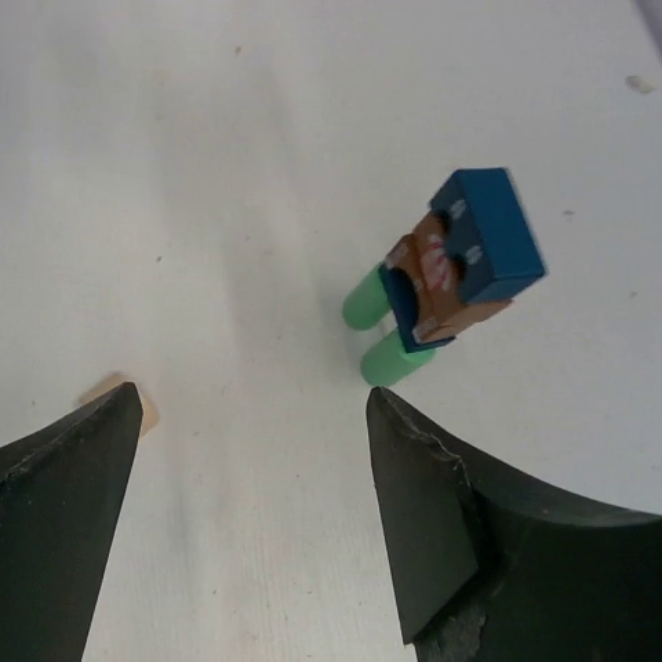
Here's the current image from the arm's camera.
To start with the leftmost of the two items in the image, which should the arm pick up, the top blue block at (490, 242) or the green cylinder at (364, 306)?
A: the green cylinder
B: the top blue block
A: the green cylinder

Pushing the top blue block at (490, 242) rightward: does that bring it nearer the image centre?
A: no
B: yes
A: no

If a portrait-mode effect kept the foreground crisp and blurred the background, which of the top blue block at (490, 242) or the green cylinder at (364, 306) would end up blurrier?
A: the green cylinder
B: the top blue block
A: the green cylinder

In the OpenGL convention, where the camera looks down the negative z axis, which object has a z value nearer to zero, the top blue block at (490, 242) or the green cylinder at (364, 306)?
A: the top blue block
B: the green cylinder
A: the top blue block

